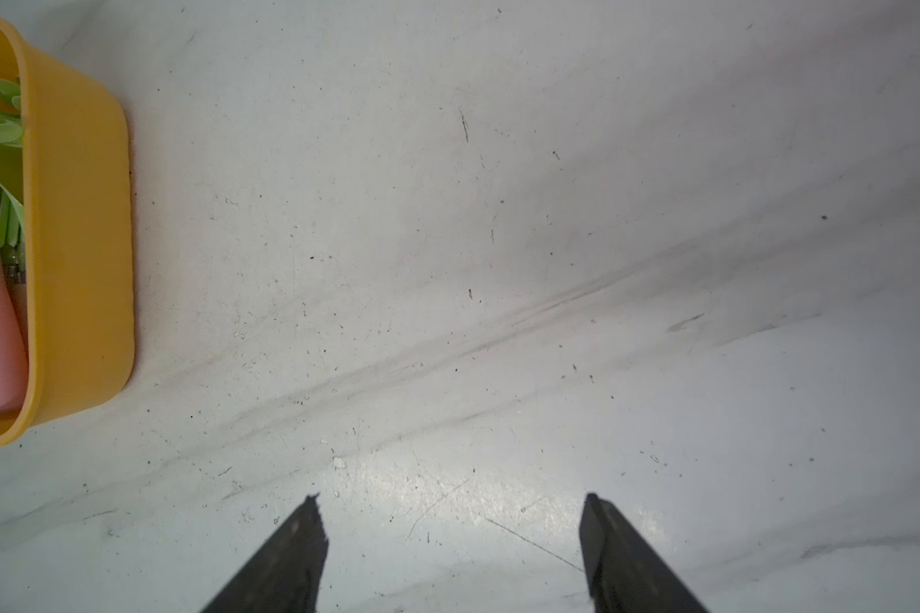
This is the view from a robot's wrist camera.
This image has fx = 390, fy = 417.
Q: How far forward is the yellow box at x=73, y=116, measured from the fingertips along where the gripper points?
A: 20.6 cm
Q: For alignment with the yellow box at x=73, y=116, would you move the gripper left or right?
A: left
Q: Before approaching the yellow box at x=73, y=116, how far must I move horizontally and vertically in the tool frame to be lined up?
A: left: 24.7 cm / up: 7.7 cm
